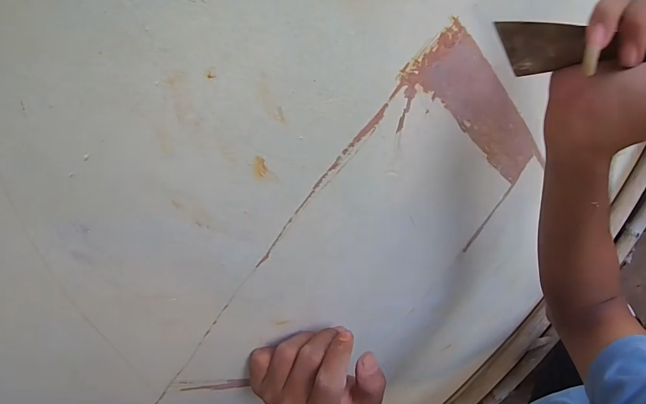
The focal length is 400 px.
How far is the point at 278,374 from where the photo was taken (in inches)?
10.60

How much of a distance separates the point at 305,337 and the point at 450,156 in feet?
0.56

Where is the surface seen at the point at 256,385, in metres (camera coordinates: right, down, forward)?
(-0.053, 0.142, 0.281)

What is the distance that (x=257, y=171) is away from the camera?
188 mm

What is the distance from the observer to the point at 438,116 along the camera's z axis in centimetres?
24.2

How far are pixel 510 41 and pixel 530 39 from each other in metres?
0.01

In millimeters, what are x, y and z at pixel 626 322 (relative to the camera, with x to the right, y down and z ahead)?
(270, 123, 275)

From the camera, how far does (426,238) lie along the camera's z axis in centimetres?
33.8

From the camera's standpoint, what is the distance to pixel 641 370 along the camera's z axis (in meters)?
0.21

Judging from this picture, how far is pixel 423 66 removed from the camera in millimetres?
207

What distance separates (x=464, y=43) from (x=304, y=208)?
0.447 feet

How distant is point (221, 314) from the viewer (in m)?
0.24

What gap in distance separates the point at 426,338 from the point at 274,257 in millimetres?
379

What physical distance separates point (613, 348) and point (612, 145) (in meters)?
0.19

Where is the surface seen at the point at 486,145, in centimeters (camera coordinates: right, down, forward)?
(13.5, -4.5, 30.6)

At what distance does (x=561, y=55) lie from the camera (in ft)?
0.61

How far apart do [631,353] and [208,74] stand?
0.34 m

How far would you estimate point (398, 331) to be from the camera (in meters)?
0.44
